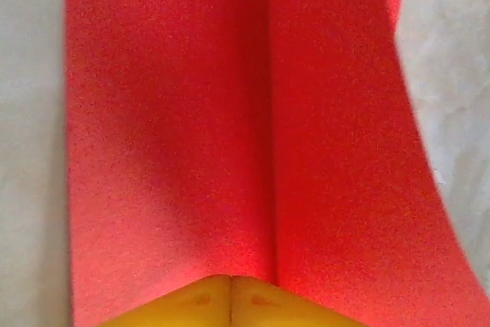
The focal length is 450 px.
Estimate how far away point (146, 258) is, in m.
0.095
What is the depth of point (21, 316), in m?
0.081
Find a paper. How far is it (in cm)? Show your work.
Location: (177, 22)
Edge pixels: (69, 160), (414, 122)
Span in the image = √((414 − 69)² + (160 − 122)²) = 347 px
True span ≈ 6.5 cm
Depth = focal length × true span / span in the image = 450 × 6.5 / 347 = 8.4 cm
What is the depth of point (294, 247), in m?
0.111
